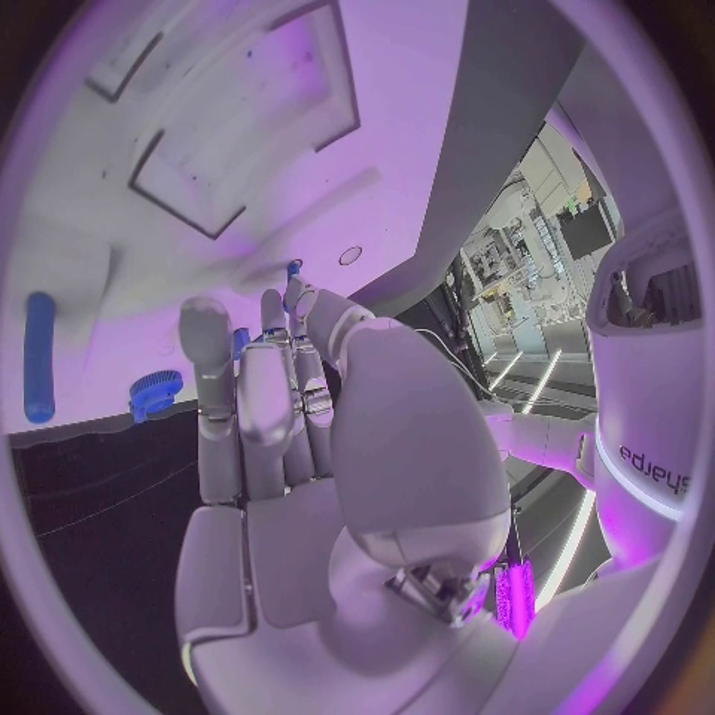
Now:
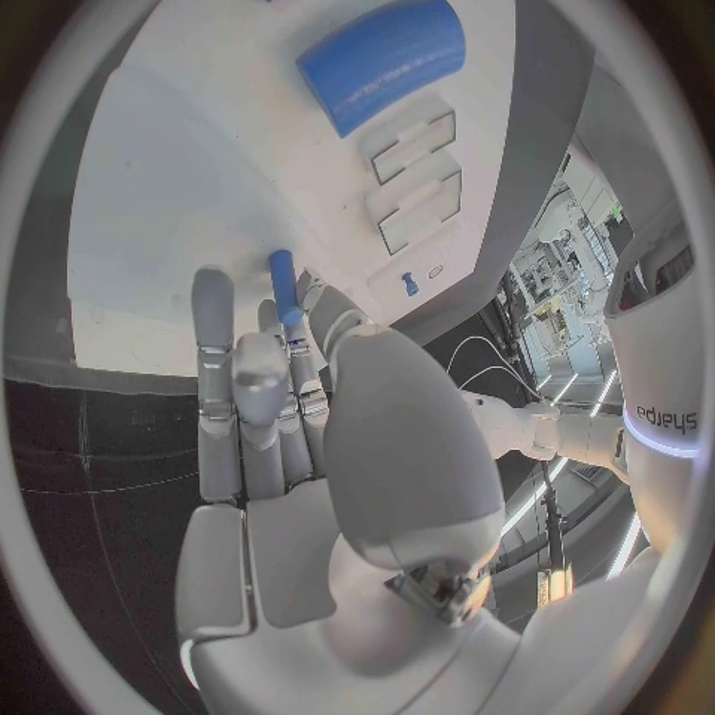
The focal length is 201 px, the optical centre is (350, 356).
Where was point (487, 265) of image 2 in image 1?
[435, 248]
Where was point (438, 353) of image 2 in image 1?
hidden
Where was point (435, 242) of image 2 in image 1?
[343, 208]
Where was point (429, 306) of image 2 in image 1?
[358, 298]
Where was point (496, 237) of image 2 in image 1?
[449, 210]
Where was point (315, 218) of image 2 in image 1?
[73, 214]
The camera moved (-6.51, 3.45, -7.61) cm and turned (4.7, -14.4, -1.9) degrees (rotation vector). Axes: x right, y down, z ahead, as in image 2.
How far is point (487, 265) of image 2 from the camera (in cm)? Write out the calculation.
Match in image 1: (435, 248)
Lens distortion: too large to triangulate
Depth ≈ 31.6 cm
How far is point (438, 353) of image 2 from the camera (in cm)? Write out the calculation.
Match in image 1: hidden, so can't triangulate
Depth ≈ 73.4 cm
